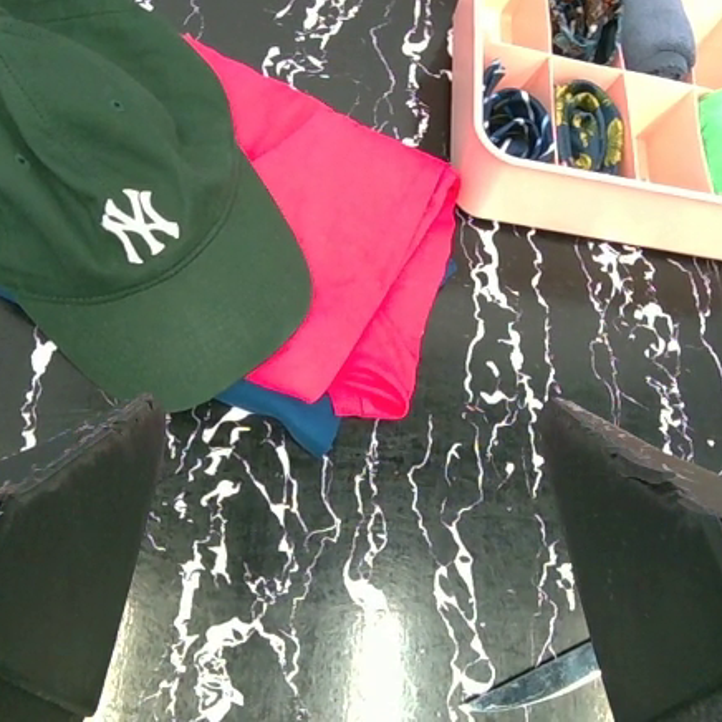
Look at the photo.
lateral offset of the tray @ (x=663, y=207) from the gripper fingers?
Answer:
20.6 centimetres right
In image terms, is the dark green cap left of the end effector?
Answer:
yes
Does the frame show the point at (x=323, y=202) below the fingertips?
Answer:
no
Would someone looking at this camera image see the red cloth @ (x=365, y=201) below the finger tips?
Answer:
no
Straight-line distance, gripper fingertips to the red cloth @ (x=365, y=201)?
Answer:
29.8 centimetres
